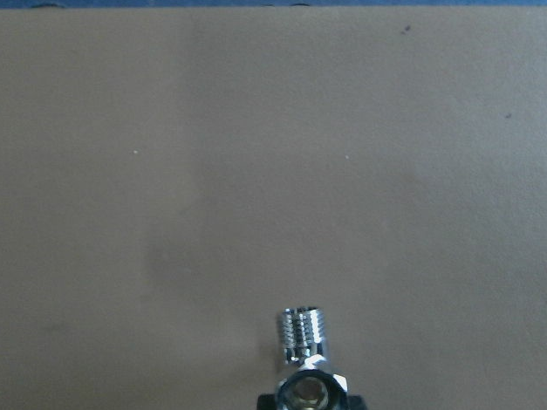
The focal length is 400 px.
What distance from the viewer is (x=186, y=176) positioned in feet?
0.668

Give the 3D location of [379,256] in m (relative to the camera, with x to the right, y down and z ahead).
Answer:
(0.051, 0.025, 0.197)

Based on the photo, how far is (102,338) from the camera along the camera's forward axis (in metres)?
0.204

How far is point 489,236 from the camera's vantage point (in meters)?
0.194

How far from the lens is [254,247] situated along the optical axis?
200mm

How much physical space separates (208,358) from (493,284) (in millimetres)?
143

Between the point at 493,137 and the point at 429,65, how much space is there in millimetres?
47

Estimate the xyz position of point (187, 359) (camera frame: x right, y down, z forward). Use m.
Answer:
(-0.043, 0.077, 0.201)

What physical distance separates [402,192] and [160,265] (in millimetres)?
126

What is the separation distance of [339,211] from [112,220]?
0.377ft

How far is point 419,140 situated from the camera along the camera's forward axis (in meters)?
0.197

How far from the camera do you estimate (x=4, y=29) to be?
0.695 feet

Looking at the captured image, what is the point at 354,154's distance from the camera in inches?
7.83

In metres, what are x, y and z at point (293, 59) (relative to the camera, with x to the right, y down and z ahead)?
(0.010, -0.073, 0.202)

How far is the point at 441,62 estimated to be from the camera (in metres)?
0.198

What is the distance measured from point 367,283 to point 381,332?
24 mm

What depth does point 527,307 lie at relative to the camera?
0.192 m

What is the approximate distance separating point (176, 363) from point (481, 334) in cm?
14.9
